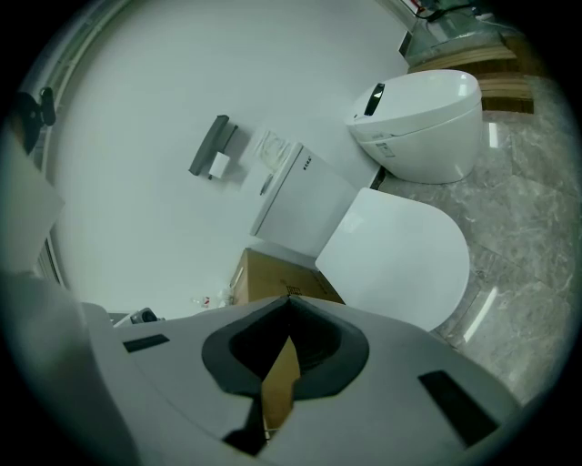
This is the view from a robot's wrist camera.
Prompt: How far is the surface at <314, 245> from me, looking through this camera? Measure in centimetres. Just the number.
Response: 54

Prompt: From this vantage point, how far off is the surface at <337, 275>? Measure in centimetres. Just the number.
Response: 43

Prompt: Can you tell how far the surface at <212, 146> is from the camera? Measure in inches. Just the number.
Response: 19

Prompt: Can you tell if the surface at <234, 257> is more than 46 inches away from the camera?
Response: Nope

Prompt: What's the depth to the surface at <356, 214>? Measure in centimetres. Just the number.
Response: 45

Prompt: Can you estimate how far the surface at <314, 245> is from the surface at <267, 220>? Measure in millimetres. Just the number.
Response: 209

